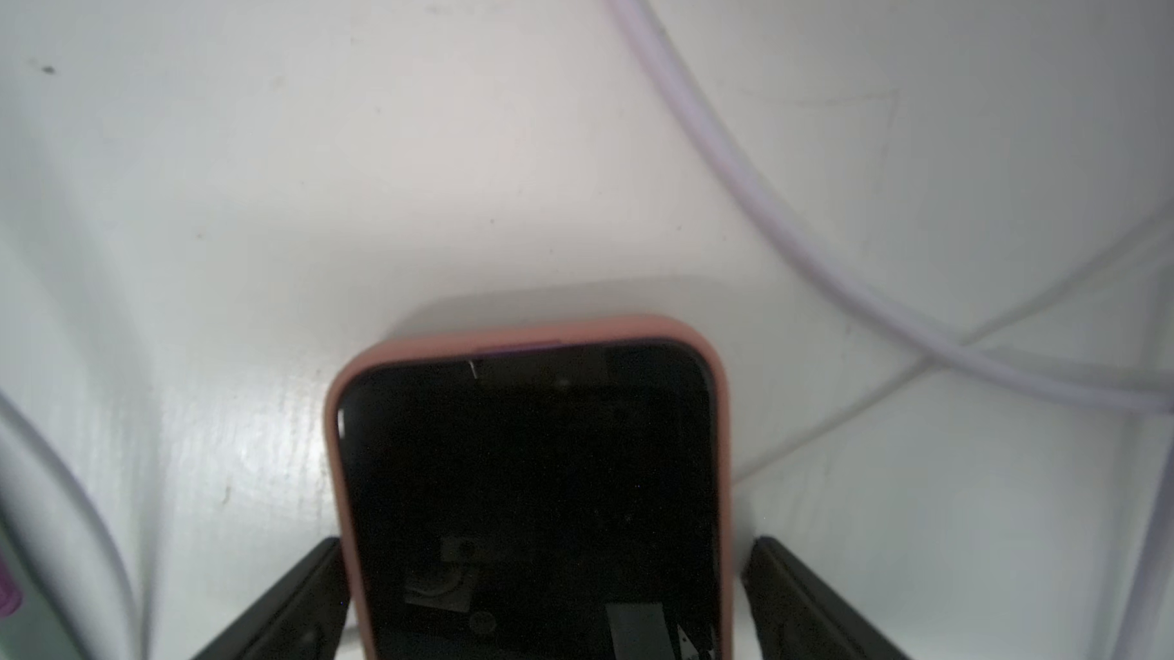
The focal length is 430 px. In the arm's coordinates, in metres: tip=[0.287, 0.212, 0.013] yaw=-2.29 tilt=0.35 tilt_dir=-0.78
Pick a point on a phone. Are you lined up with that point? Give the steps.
Phone: at (528, 453)
Spot straight below the gripper: (549, 559)
Offset right in the image ~ -0.005 m
Offset up in the image ~ 0.026 m
Image right, in the arm's axes = (cos(yaw), sin(yaw)) = (cos(-2.29), sin(-2.29)) = (-0.659, -0.752)
Image up, in the arm's axes = (-sin(yaw), cos(yaw)) = (0.752, -0.659)
Move = offset right * image right + offset up * image up = -0.005 * (-0.659, -0.752) + 0.026 * (0.752, -0.659) = (0.023, -0.013) m
New position = tip + move = (0.287, 0.212) + (0.023, -0.013) = (0.310, 0.199) m
Length of the move = sqrt(0.023**2 + (-0.013)**2) = 0.026 m
Lined up (within 0.02 m)? 0.026 >= 0.02, so no
